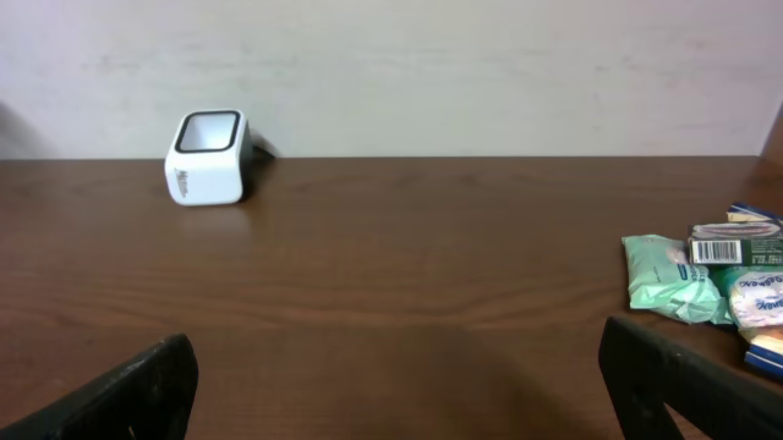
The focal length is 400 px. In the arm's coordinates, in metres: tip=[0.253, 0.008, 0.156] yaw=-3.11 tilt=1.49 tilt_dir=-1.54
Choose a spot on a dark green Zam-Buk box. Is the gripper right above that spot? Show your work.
Dark green Zam-Buk box: pixel (724, 243)
Spot straight below the gripper: below the picture
Offset right in the picture ~ 0.277 m
Offset up in the picture ~ 0.208 m
Picture right, in the arm's axes = (cos(yaw), sin(yaw)) = (cos(-3.11), sin(-3.11)) = (-1.000, -0.032)
Picture up, in the arm's axes = (-sin(yaw), cos(yaw)) = (0.032, -1.000)
Move = offset right * picture right + offset up * picture up = 0.277 * (-1.000, -0.032) + 0.208 * (0.032, -1.000) = (-0.270, -0.217) m
New position = tip + move = (0.253, 0.008) + (-0.270, -0.217) = (-0.017, -0.209) m
Distance to move = sqrt((-0.270)**2 + (-0.217)**2) = 0.346 m
Lined up (within 0.02 m)? 0.346 >= 0.02, so no
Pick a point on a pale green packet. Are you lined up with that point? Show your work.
Pale green packet: pixel (673, 289)
Spot straight below the gripper: below the picture
Offset right in the picture ~ 0.227 m
Offset up in the picture ~ 0.182 m
Picture right, in the arm's axes = (cos(yaw), sin(yaw)) = (cos(-3.11), sin(-3.11)) = (-1.000, -0.032)
Picture up, in the arm's axes = (-sin(yaw), cos(yaw)) = (0.032, -1.000)
Move = offset right * picture right + offset up * picture up = 0.227 * (-1.000, -0.032) + 0.182 * (0.032, -1.000) = (-0.221, -0.189) m
New position = tip + move = (0.253, 0.008) + (-0.221, -0.189) = (0.032, -0.181) m
Distance to move = sqrt((-0.221)**2 + (-0.189)**2) = 0.291 m
Lined up (within 0.02 m)? 0.291 >= 0.02, so no
